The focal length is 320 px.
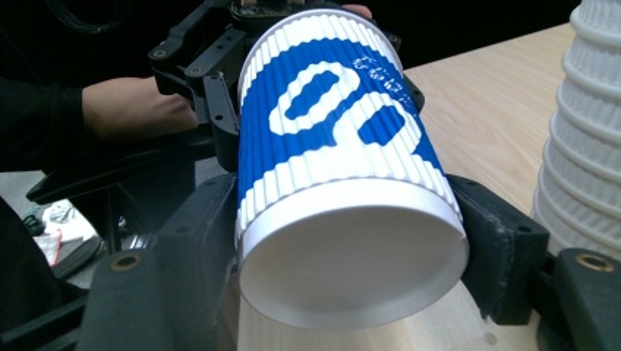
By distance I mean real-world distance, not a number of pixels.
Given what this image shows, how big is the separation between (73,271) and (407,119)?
1.512 meters

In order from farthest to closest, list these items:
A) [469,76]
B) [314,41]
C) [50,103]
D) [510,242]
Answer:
[469,76]
[50,103]
[314,41]
[510,242]

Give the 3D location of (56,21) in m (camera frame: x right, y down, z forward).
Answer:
(-0.693, -0.421, 0.863)

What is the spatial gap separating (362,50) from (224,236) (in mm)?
62

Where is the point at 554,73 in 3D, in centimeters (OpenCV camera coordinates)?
(29.3, -12.2, 37.9)

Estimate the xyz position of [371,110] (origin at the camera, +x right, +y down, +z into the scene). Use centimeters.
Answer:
(1.4, -1.5, 7.2)

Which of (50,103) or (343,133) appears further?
(50,103)

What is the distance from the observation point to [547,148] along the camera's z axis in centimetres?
14.6

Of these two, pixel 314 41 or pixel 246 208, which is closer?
pixel 246 208

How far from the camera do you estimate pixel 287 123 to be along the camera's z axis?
2.86 inches

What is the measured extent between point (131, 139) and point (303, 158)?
38.3 cm

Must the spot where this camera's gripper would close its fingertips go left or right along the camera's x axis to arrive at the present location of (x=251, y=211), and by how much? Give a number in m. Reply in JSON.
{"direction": "left", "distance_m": 0.021}

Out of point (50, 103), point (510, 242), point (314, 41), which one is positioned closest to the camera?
point (510, 242)

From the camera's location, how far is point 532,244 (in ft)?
0.199

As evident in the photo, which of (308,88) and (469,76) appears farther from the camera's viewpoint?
(469,76)

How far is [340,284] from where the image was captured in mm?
74

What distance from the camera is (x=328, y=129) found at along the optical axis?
68 mm

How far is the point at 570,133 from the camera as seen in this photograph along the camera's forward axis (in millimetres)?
125

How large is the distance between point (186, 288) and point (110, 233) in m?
1.324

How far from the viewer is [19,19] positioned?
837mm

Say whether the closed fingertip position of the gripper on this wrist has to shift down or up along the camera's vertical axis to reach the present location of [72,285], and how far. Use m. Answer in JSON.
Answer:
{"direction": "down", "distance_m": 0.112}

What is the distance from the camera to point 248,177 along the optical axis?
71 millimetres

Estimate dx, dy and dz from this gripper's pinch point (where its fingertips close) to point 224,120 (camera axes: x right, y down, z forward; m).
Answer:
(-0.041, -0.027, 0.006)

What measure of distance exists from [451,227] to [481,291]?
0.022m

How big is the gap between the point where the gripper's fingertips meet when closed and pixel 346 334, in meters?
0.126

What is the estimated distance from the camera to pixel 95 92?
367 millimetres

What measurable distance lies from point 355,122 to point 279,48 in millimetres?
41
